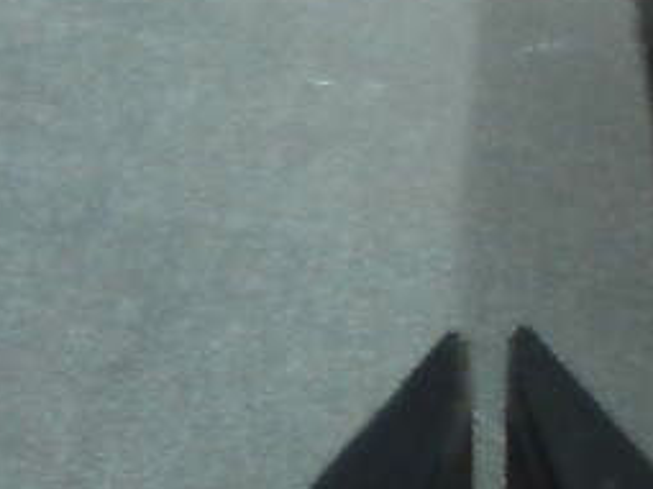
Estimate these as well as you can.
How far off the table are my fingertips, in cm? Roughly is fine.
11 centimeters.
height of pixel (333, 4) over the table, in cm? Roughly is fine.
0 centimeters.
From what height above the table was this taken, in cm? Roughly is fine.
21 centimeters.
